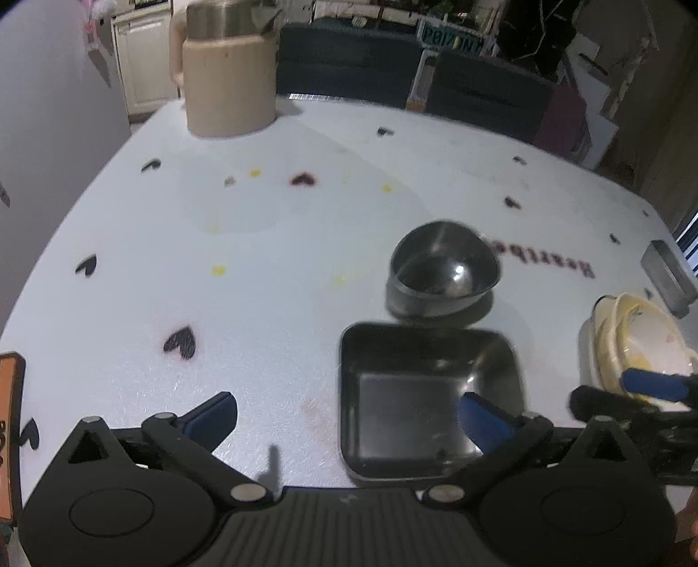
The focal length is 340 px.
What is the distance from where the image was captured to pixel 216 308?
27.6 cm

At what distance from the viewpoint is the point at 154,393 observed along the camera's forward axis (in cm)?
22.1

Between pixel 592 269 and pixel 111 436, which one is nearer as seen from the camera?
pixel 111 436

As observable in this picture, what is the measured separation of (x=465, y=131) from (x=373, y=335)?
518 mm

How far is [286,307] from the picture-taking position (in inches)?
11.27

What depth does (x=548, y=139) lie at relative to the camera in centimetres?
172.3

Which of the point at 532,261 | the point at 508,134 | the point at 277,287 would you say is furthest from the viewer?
the point at 508,134

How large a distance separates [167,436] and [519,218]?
0.475m

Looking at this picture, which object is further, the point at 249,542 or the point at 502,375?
the point at 502,375

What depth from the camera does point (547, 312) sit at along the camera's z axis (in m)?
0.327

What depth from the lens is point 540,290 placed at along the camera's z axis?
1.131ft

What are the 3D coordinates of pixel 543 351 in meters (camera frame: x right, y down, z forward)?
(0.197, 0.064, 0.294)

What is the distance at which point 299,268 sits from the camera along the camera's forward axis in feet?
1.030

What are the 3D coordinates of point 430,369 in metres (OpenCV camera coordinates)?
(0.067, 0.069, 0.261)

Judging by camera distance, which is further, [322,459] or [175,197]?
[175,197]

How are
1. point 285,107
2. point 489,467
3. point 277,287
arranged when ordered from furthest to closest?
point 285,107 → point 277,287 → point 489,467

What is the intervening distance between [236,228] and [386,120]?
1.197 feet

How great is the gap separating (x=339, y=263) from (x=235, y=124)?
11.41 inches

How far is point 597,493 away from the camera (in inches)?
1.74

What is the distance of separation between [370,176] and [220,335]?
279mm

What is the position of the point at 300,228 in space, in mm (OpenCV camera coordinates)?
(-51, -58, 348)

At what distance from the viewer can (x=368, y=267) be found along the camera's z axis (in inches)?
12.87

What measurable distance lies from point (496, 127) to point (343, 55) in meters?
0.512
